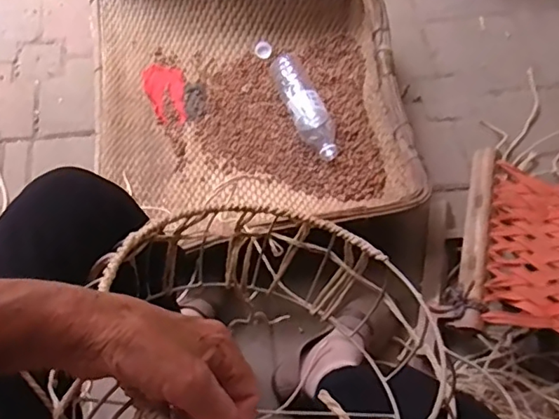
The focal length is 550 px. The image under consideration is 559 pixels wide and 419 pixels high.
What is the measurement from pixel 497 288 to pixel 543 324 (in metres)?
0.071

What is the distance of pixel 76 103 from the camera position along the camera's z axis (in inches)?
41.72

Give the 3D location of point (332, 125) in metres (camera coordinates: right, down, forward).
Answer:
(0.090, -0.153, 1.051)

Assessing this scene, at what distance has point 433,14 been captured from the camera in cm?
130.2

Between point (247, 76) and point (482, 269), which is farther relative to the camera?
point (247, 76)

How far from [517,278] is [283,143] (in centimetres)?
46.7

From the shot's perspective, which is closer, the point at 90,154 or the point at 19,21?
the point at 90,154

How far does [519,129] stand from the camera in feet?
3.738

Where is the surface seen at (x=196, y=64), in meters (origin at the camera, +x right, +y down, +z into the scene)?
(-0.179, -0.294, 1.129)

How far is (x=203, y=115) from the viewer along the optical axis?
1068 millimetres

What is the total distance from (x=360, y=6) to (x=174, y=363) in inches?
40.56

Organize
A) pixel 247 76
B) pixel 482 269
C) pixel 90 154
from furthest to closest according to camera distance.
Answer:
pixel 247 76, pixel 90 154, pixel 482 269

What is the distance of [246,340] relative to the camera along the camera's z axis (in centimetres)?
86.9

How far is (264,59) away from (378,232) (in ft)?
1.409

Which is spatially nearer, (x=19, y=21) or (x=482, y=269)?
(x=482, y=269)

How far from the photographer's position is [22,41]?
1.154m

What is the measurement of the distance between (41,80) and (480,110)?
895 mm

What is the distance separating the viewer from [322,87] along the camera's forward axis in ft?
3.670

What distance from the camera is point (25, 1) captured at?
122.1 cm

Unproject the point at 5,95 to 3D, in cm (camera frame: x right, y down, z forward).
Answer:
(-56.8, -23.2, 107.3)

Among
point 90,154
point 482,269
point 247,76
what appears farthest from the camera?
point 247,76

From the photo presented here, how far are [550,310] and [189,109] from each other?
2.290 feet

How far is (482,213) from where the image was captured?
2.677 feet
